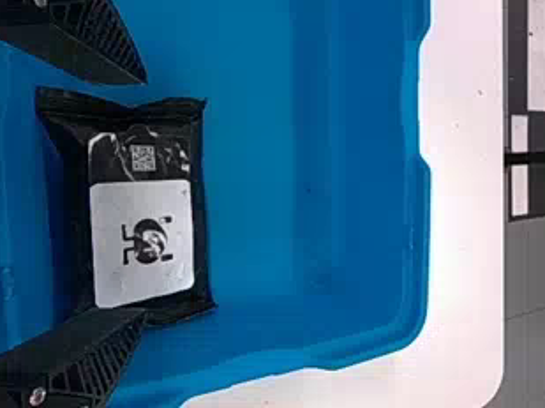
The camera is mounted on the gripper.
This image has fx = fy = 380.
To centre the black packet at pixel (122, 145) by extending the frame, which side should I extend, right or left?
1: right
2: left
=> 2
Panning which way, right or left, would be sensible if you want the black packet at pixel (122, 145) centred in the shot?
1: right
2: left
=> 2
